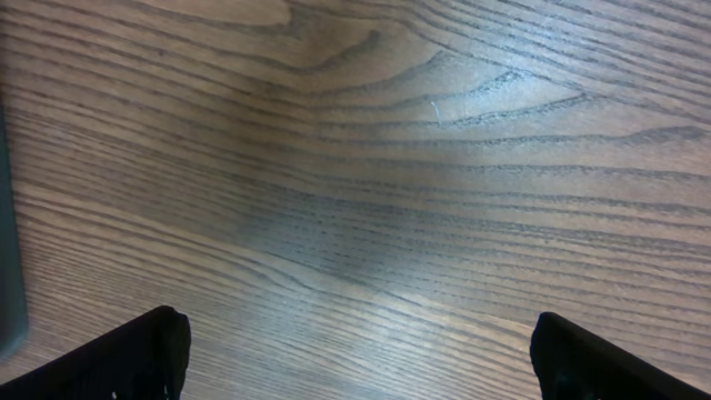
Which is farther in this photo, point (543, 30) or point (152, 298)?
point (152, 298)

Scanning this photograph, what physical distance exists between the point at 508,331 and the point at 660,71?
0.14 metres

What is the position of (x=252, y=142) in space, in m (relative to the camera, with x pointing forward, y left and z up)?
(0.176, 0.051, 0.028)

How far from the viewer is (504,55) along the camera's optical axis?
0.502 feet

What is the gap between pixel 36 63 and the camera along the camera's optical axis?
0.17 m

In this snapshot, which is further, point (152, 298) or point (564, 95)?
point (152, 298)

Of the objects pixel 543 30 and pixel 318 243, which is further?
pixel 318 243

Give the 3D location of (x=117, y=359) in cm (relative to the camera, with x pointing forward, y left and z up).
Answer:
(7.1, 4.8, -3.2)

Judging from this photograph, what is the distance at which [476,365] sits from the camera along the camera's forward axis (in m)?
0.21

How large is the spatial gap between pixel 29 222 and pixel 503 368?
0.28 metres

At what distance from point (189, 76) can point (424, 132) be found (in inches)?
4.46

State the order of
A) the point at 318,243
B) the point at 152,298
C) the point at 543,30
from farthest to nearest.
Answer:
the point at 152,298
the point at 318,243
the point at 543,30

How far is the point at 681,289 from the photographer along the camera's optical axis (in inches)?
7.10

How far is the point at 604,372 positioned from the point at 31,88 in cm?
25.1

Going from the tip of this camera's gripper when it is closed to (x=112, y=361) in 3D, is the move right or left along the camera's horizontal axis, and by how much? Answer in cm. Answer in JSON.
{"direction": "left", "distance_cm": 4.7}

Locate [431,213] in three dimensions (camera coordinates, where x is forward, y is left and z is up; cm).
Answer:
(18.0, -3.7, -0.6)

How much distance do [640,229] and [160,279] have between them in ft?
0.84

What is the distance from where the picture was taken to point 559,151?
0.16m

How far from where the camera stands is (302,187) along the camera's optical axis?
18.1 centimetres

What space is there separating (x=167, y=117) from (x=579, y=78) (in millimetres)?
190

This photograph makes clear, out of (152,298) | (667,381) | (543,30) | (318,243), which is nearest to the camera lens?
(667,381)

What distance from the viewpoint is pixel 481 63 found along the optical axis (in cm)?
15.5

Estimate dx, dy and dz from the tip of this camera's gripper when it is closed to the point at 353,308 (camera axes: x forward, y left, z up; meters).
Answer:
(0.107, 0.001, -0.027)

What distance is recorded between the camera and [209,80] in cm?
16.8

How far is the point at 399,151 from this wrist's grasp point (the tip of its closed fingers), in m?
0.10

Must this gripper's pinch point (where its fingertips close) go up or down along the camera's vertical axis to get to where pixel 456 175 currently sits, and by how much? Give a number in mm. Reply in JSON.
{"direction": "up", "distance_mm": 46}

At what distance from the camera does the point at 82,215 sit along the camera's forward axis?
0.20 metres
